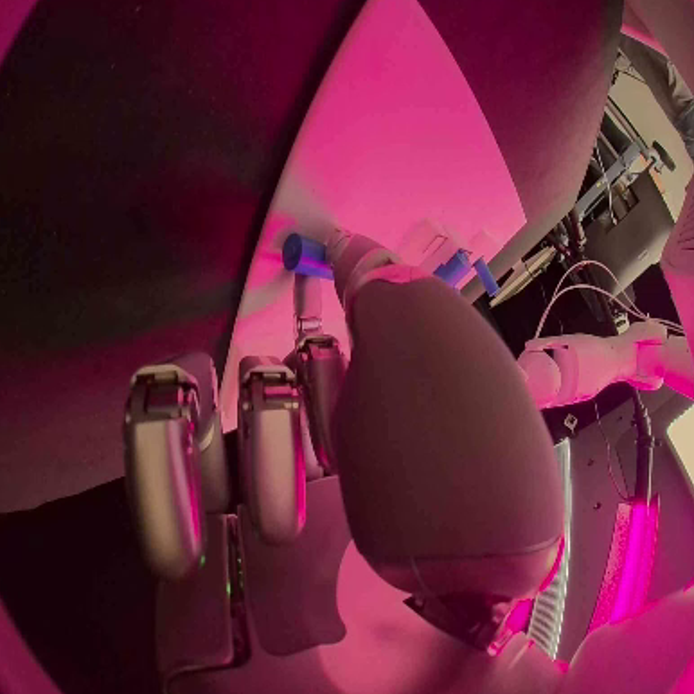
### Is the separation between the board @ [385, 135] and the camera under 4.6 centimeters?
No.

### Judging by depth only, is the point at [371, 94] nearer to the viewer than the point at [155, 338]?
Yes.

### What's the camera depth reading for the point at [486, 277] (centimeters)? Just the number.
26.9

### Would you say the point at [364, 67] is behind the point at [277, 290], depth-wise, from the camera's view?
No.

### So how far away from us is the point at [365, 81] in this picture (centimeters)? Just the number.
6.1

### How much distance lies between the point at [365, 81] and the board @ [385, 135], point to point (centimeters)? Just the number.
2.5

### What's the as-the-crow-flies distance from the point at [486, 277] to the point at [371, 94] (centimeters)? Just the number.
26.3

